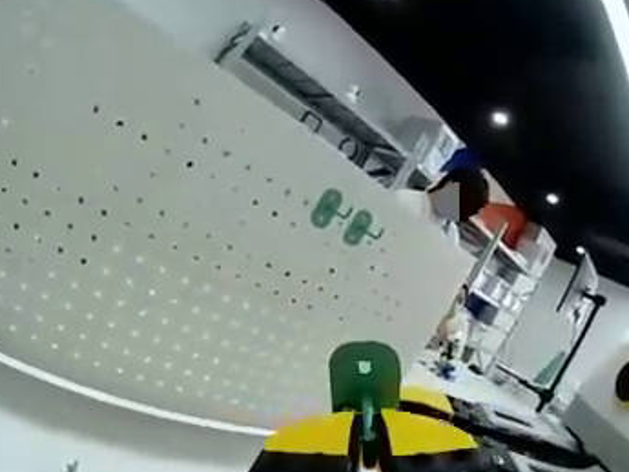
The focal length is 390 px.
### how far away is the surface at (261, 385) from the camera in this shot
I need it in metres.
0.462 m

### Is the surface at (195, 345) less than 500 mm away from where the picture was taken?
yes

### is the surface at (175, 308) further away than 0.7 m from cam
no

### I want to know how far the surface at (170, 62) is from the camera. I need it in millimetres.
303 mm

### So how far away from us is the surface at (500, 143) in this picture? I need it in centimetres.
380.6 cm

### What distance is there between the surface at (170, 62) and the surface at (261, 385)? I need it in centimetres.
38.1 cm

